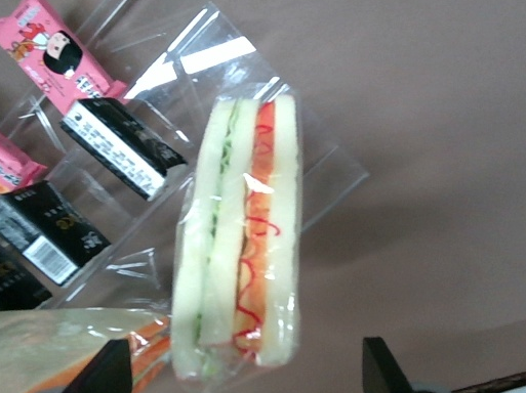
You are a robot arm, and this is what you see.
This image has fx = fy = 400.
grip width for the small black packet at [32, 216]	2.7 inches
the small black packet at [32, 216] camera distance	10.6 inches
